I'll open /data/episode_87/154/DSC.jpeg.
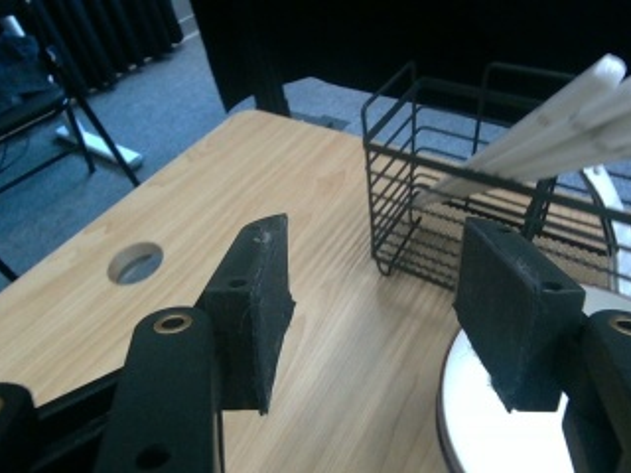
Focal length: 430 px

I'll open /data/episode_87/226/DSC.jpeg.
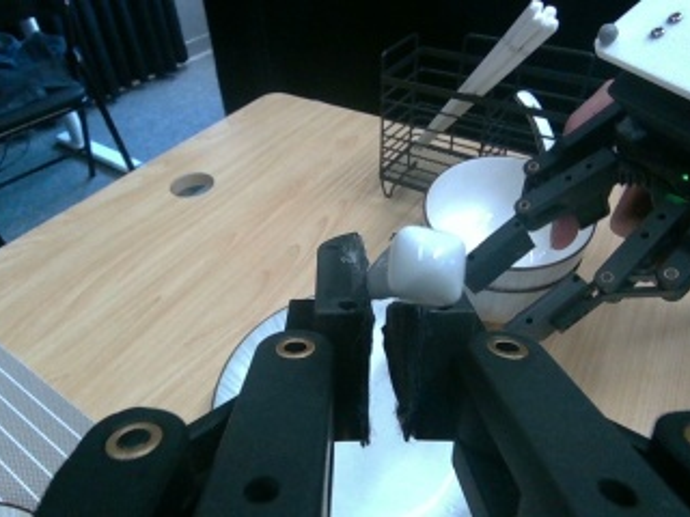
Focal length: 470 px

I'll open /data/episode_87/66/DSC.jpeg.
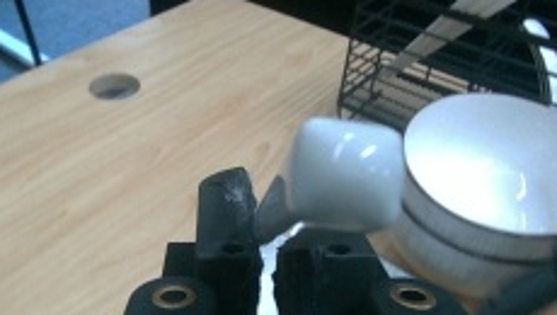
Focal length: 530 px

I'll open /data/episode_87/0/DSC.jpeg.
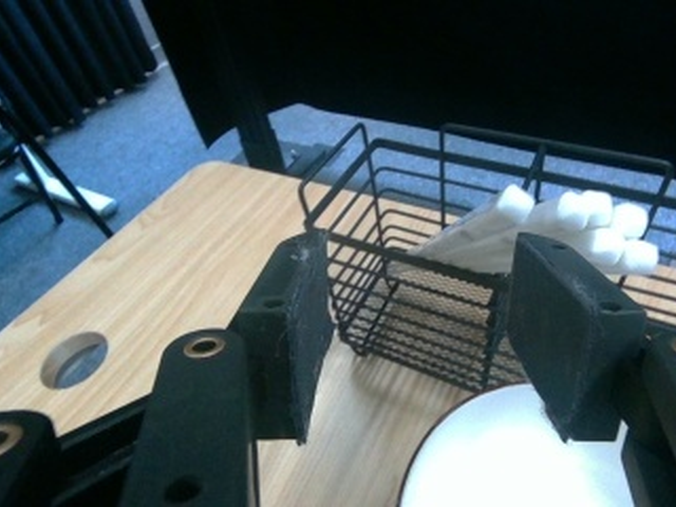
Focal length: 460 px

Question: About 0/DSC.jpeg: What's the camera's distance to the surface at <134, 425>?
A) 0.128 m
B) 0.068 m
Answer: B)

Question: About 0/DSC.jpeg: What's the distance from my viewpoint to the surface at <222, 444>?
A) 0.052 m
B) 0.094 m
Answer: A)

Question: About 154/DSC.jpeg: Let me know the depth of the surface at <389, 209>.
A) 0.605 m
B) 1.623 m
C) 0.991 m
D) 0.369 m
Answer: D)

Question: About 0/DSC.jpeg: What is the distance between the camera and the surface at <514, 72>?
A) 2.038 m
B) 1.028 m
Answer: B)

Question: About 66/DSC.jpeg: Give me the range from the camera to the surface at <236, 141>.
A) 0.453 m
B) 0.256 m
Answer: A)

